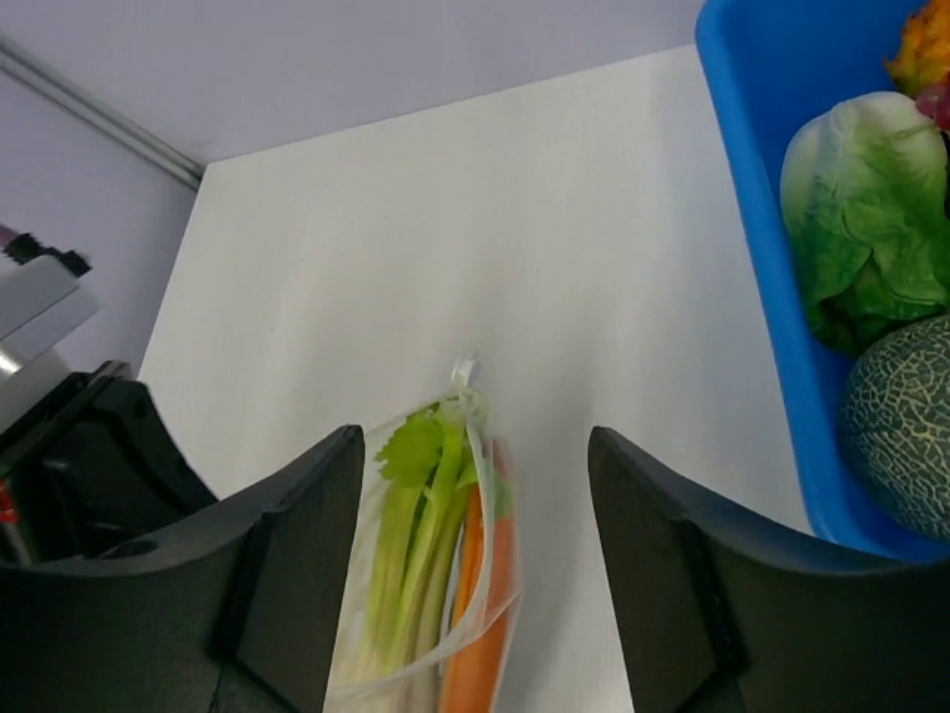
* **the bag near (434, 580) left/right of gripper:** Left.
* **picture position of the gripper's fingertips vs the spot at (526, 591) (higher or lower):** Higher.
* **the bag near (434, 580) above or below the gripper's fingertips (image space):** Below.
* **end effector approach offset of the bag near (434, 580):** 3.1 centimetres.
